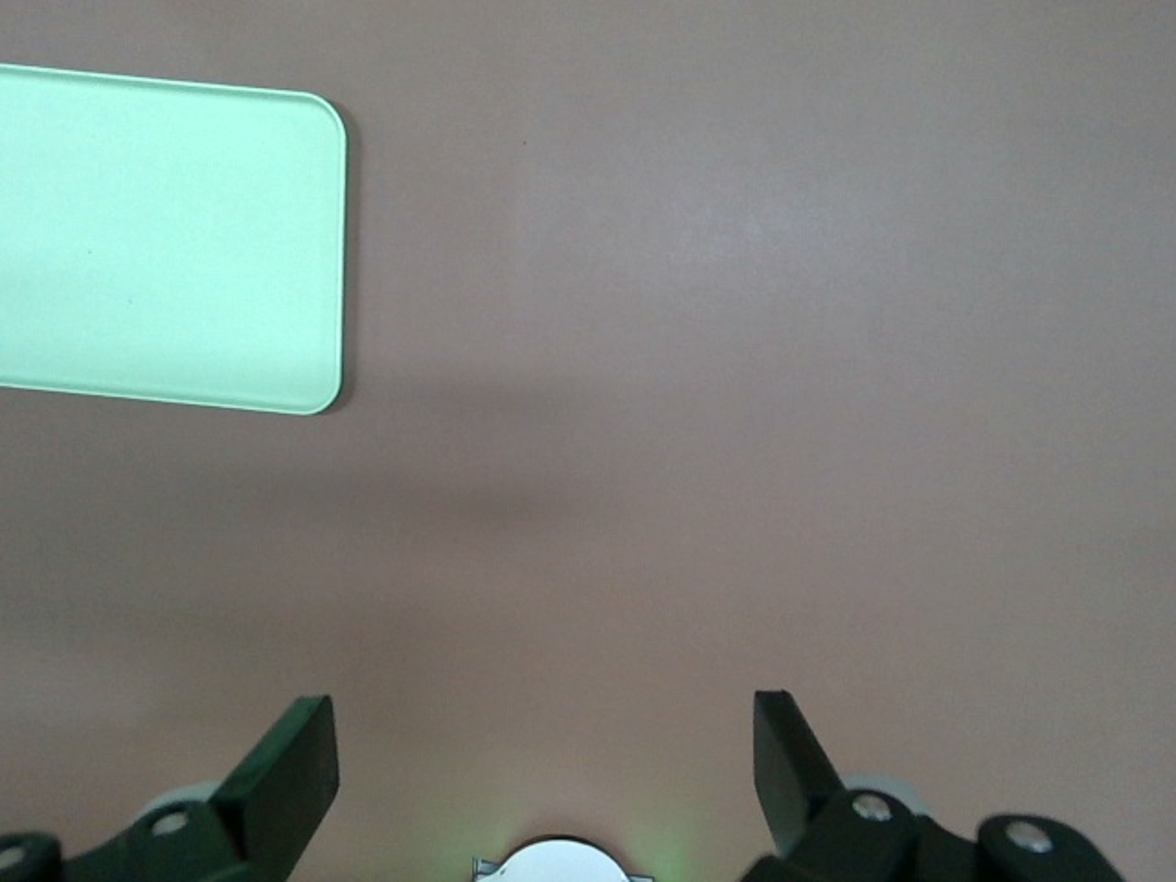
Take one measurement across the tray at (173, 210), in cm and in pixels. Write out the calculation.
True span ~ 26.9 cm
Opposite edges: (154, 400), (183, 83)
Apparent span = sqrt((183 - 154)**2 + (400 - 83)**2) = 318 px
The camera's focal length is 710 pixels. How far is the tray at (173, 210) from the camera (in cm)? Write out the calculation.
Depth = focal length * true span / apparent span = 710 * 26.9 / 318 = 60.1 cm
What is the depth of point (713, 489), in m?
0.631
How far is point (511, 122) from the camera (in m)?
0.575
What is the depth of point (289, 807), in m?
0.125
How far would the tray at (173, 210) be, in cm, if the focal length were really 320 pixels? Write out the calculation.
Depth = focal length * true span / apparent span = 320 * 26.9 / 318 = 27.1 cm
